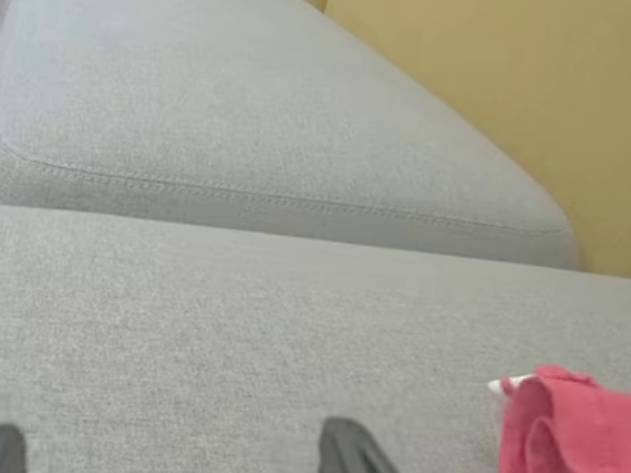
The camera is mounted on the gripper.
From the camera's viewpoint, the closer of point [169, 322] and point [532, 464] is point [532, 464].
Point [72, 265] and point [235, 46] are 60.2 cm apart.
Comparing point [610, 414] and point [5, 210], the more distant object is point [5, 210].
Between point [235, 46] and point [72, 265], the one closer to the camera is point [72, 265].
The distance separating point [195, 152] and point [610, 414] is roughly 45.6 cm.
